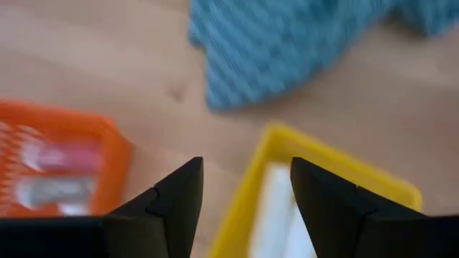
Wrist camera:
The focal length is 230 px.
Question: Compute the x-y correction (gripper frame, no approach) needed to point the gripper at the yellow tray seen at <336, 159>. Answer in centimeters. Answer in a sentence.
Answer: The alignment correction needed for the yellow tray seen at <336, 159> in the tool frame is 6.4 centimeters right and 2.1 centimeters down.

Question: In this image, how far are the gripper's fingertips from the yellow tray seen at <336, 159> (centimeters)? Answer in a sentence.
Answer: Distance from the claw tips to the yellow tray seen at <336, 159> is estimated at 8.2 centimeters.

